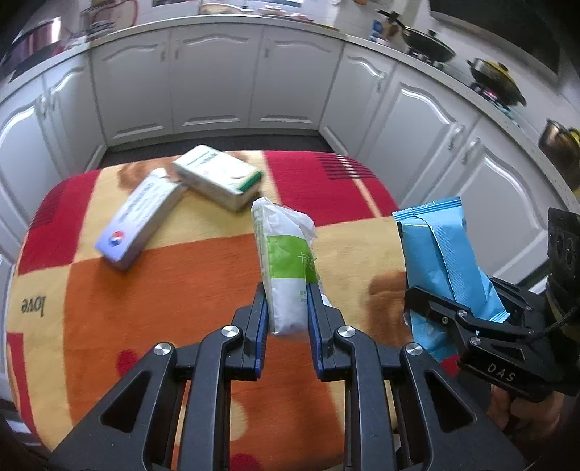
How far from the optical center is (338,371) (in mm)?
66

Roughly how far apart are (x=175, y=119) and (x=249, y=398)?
4.309 ft

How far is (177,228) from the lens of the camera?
21.4 cm

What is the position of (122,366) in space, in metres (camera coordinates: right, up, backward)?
(-0.137, -0.108, -0.124)

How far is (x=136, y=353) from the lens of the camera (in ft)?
0.44

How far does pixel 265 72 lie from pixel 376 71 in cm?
57.1

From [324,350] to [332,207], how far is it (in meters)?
0.22

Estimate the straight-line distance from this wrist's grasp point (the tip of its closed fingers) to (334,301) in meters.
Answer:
0.09

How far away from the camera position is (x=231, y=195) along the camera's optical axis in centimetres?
22.3

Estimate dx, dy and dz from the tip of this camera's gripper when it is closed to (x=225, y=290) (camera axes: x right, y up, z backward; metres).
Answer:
(-0.054, -0.012, -0.056)

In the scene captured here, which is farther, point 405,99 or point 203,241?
point 405,99

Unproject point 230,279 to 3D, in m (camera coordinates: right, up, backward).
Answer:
(-0.050, -0.038, -0.194)

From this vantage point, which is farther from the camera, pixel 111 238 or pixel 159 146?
pixel 159 146

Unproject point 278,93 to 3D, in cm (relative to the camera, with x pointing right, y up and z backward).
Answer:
(-4.4, 81.6, -108.4)

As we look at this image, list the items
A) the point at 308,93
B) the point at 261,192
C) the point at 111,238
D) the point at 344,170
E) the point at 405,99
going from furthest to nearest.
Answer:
the point at 308,93
the point at 405,99
the point at 344,170
the point at 261,192
the point at 111,238

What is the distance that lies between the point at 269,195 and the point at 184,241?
0.373 feet

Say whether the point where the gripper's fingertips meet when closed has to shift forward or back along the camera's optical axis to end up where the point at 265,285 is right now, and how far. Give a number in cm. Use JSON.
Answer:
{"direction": "back", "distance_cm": 2.9}

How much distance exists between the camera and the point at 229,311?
17.6 centimetres

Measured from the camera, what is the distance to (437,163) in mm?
616

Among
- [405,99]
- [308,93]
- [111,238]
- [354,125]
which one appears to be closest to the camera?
[111,238]

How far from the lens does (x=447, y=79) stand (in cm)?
43.9

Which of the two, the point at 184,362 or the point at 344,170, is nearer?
the point at 184,362

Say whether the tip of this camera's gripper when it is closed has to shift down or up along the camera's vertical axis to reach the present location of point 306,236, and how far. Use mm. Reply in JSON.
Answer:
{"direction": "up", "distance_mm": 35}

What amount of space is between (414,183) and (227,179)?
765mm

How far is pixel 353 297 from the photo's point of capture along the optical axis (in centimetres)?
20.6

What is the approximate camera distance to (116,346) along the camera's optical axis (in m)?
0.13

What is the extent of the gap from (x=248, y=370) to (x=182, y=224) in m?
0.19
